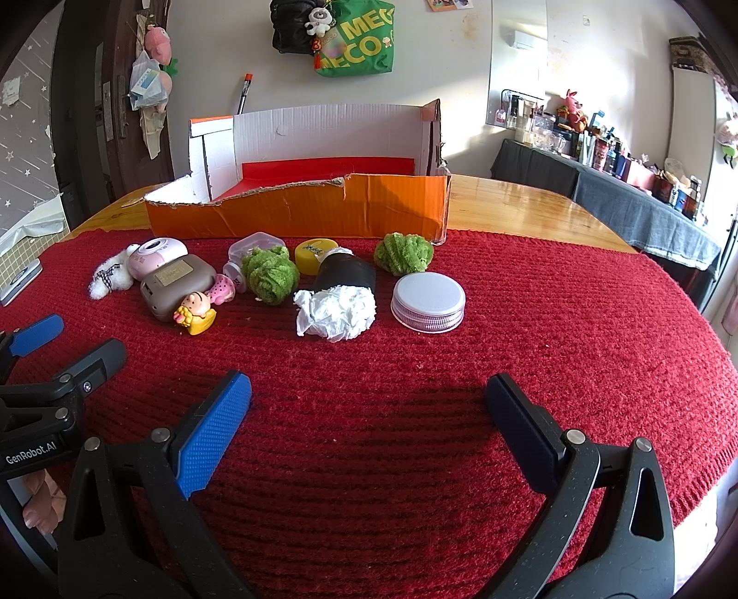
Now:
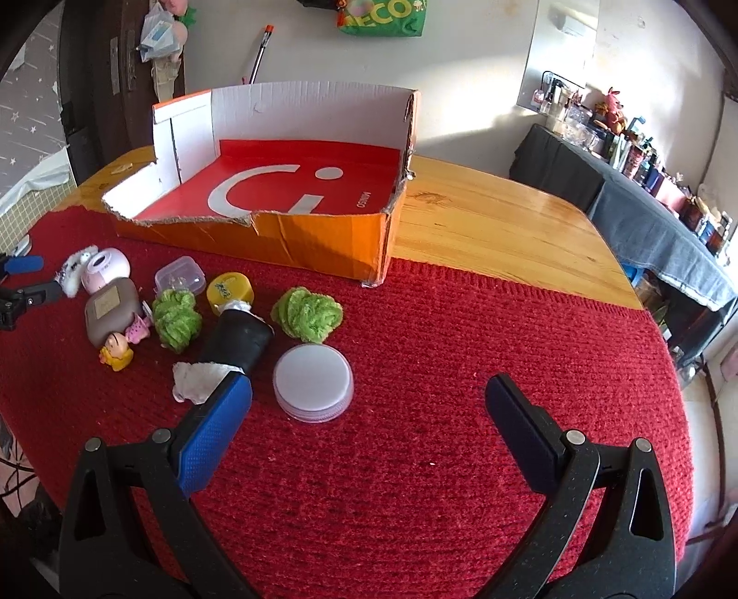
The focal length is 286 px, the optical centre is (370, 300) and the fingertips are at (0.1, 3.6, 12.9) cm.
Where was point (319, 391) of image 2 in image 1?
[443, 299]
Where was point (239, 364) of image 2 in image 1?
[366, 286]
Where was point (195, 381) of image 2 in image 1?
[325, 303]
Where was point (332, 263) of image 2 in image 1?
[405, 224]
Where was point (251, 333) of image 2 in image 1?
[364, 266]
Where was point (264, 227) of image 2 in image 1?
[352, 190]
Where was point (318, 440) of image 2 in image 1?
[453, 344]
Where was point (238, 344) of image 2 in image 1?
[357, 273]
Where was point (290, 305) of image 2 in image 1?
[397, 239]
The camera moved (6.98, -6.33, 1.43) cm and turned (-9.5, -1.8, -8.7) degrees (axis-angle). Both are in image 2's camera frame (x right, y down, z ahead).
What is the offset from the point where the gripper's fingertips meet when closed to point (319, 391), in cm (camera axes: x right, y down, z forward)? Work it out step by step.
Same point in image 1: (443, 299)
Lens distortion: small
With the camera's turn undone = (443, 299) rotated by (9.5, 1.8, 8.7) degrees = (456, 263)
Disparity in x = 456 - 319 = 137 px
Pixels from centre = 456 - 370 = 86 px
Depth = (focal length * move right - pixels from centre * move ahead) / disparity = (286 * 6.98 - 86 * 1.43) / 137 = (1996.28 - 122.98) / 137 = 1873.3 / 137 = 13.7 cm
Right of the camera ~ -2.6 cm
Down from the camera ~ 4.6 cm
Offset = (right, down, depth) - fingertips = (-2.6, 4.6, 13.7) - (0.1, 3.6, 12.9) = (-2.7, 1.0, 0.8) cm
Between the fingers? maybe
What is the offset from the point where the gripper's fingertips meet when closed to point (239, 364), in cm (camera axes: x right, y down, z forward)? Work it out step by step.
Same point in image 1: (366, 286)
Lens distortion: too large to triangulate
Depth ~ 13.1 cm
Right of the camera ~ -6.6 cm
Down from the camera ~ 3.2 cm
Offset = (right, down, depth) - fingertips = (-6.6, 3.2, 13.1) - (0.1, 3.6, 12.9) = (-6.7, -0.4, 0.2) cm
Between the fingers? no
